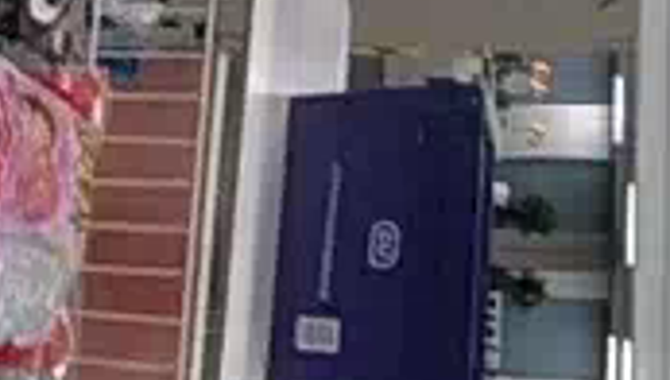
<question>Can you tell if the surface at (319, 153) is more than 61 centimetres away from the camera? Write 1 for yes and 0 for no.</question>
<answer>1</answer>
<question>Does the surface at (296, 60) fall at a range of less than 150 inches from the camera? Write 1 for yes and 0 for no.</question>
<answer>1</answer>
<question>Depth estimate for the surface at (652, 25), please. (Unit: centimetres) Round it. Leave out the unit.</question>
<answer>45</answer>
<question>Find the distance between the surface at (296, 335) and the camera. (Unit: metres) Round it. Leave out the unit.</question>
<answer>1.35</answer>
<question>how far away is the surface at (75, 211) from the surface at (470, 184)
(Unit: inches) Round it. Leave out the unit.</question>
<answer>37</answer>
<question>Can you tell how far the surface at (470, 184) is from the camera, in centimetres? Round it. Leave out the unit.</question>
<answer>130</answer>
